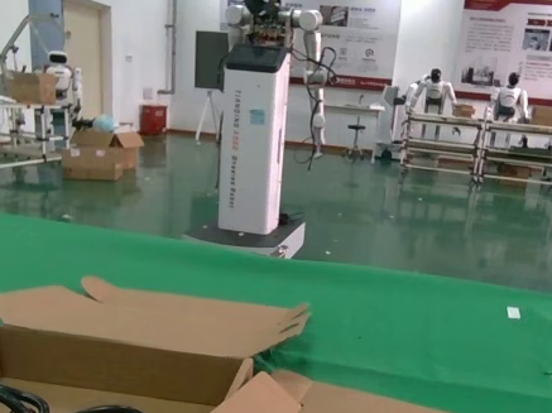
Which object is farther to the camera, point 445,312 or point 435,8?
point 435,8

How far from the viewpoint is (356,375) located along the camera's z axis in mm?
505

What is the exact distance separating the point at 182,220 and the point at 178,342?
11.230ft

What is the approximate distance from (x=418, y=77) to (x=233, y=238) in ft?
15.080

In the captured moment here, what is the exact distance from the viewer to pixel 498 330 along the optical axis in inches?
23.86

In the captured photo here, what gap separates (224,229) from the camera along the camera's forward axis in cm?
268.4

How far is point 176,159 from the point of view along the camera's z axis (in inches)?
238.89

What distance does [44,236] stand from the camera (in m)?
0.885

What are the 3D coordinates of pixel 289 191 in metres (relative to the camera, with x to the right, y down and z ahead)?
(0.141, -0.140, 4.743)

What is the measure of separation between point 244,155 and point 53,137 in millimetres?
3560

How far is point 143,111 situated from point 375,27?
336.1cm

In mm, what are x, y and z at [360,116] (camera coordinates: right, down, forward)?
(1118, -1174, 6481)

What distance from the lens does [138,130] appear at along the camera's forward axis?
7.152 meters

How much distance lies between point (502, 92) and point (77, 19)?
505.4cm

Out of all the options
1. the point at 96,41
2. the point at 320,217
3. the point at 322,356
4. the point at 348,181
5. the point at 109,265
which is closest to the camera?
the point at 322,356

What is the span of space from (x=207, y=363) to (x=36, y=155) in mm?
5643

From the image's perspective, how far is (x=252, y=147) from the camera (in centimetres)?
252.9

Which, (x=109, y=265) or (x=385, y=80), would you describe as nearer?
(x=109, y=265)

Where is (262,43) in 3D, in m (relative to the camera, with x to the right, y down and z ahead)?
(-0.066, -0.842, 2.621)

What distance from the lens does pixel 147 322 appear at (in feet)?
1.886

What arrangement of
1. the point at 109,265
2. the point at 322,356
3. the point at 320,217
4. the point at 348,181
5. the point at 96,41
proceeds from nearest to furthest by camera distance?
the point at 322,356 → the point at 109,265 → the point at 320,217 → the point at 348,181 → the point at 96,41

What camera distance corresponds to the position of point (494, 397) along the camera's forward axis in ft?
1.542

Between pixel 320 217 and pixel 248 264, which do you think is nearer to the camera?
pixel 248 264
